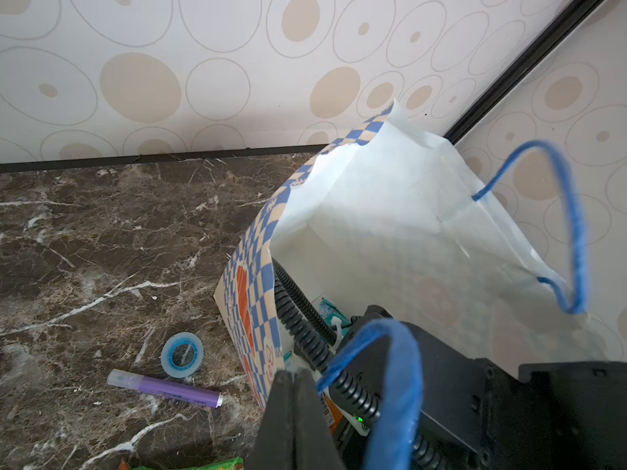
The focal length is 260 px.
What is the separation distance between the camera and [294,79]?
45.4cm

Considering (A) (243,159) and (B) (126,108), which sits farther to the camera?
(A) (243,159)

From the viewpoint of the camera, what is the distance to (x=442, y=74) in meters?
0.584

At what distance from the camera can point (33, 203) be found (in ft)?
1.103

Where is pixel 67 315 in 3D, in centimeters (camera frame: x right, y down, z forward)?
(-30.5, 9.4, 29.9)

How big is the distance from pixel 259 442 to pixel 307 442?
1.2 cm

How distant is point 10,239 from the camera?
0.309 metres

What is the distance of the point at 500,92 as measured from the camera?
66.9cm

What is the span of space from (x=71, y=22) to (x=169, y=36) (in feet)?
0.335

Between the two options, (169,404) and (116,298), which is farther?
(116,298)

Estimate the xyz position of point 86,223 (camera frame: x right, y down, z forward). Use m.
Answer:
(-0.326, -0.016, 0.349)

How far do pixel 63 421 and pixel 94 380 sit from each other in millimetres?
42

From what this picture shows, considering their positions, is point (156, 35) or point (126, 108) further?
point (126, 108)

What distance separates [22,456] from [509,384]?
0.431 metres

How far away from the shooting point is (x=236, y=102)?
0.445 m

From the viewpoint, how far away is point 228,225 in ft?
1.392

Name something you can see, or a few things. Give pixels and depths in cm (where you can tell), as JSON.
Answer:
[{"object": "purple pen", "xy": [171, 394], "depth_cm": 29.7}, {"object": "tape roll", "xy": [167, 358], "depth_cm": 30.6}, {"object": "blue cord handle", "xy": [403, 366]}]

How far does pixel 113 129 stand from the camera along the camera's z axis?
39.3cm
